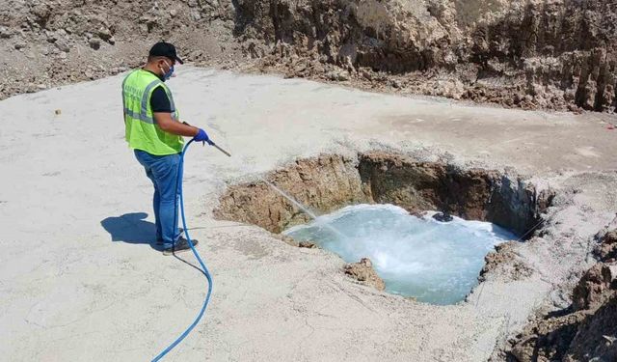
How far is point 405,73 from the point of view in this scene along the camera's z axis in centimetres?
1072

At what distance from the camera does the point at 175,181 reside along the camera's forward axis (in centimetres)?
457

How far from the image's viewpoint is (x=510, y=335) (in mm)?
3551

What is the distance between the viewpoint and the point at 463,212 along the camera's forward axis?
7.05 metres

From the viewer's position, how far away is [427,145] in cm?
733

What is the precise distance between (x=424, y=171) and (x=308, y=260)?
3.03m

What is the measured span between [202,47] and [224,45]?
0.51 meters

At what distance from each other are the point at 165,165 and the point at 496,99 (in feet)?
21.2

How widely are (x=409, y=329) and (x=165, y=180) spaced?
7.25 feet

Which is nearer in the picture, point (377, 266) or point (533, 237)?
point (533, 237)

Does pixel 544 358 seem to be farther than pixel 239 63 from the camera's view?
No

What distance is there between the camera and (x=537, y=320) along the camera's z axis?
145 inches

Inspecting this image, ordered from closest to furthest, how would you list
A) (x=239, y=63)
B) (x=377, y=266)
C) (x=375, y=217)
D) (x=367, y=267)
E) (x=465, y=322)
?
(x=465, y=322), (x=367, y=267), (x=377, y=266), (x=375, y=217), (x=239, y=63)

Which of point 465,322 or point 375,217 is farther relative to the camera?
point 375,217

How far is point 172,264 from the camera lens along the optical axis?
4.56 m

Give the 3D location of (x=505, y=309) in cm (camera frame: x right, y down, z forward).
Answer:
(135, 88, 388)

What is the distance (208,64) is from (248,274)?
31.7 ft

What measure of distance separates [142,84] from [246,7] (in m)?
10.2

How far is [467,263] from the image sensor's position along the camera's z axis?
5.97 m

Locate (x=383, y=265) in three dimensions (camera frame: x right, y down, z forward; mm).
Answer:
(791, 898, 6020)

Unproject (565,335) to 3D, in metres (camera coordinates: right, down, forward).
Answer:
(1.42, 0.86, 3.15)

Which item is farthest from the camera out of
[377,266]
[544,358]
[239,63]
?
[239,63]

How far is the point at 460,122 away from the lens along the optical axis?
819 centimetres
